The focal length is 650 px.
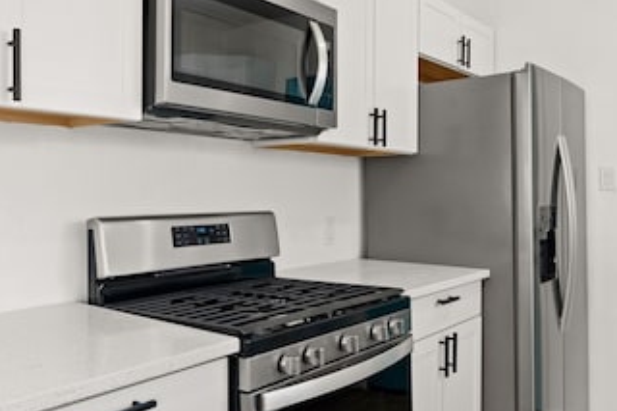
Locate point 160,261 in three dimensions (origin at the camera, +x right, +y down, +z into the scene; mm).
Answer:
(-453, 170, 1978)

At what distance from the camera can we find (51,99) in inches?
57.9

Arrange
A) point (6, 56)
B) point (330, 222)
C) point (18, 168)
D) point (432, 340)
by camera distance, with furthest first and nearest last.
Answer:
point (330, 222) → point (432, 340) → point (18, 168) → point (6, 56)

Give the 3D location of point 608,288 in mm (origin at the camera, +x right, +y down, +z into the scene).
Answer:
(1521, 420, 3356)

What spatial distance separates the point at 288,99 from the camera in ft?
6.65

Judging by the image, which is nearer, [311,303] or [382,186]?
[311,303]

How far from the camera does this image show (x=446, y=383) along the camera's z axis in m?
2.49

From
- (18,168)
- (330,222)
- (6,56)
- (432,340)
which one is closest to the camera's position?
(6,56)

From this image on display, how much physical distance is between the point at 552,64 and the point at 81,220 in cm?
268

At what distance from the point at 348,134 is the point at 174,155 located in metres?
0.68

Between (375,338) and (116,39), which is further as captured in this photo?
(375,338)

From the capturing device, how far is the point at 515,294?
2700 millimetres

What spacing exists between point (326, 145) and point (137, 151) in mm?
765

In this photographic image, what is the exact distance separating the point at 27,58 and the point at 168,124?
525mm

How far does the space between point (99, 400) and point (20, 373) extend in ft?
0.49

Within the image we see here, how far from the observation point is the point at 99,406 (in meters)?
1.18

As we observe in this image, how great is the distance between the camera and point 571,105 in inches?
124

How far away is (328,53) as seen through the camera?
2171 mm

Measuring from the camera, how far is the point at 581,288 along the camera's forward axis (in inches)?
128

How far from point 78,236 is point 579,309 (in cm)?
245

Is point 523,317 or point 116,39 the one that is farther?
point 523,317

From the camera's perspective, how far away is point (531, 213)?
8.75 feet

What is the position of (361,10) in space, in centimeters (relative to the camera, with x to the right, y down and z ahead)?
(20, -76, 252)
